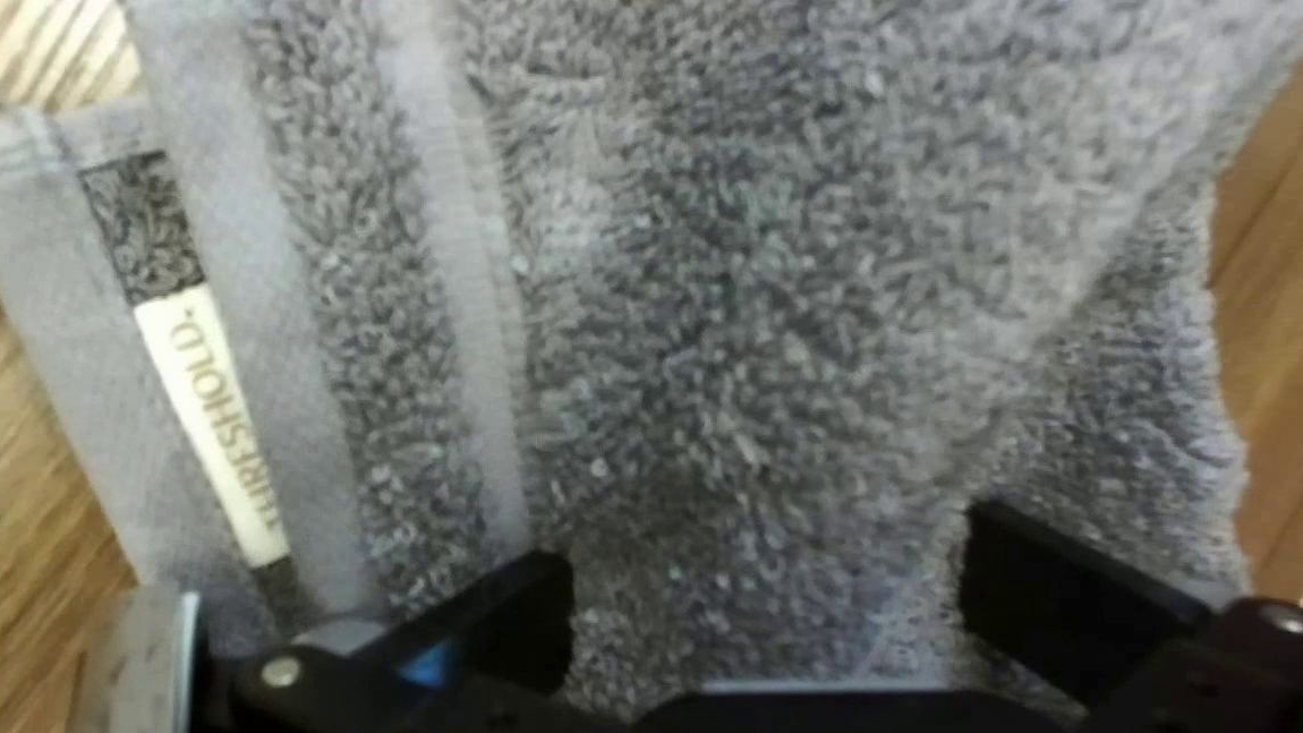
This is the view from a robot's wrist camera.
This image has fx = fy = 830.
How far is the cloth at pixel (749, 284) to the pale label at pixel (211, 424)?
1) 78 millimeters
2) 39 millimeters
1) 78 millimeters

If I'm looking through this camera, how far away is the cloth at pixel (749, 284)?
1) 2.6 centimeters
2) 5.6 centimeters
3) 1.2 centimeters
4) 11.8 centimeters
4) 11.8 centimeters

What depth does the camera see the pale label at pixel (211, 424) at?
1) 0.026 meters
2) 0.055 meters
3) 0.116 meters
3) 0.116 meters

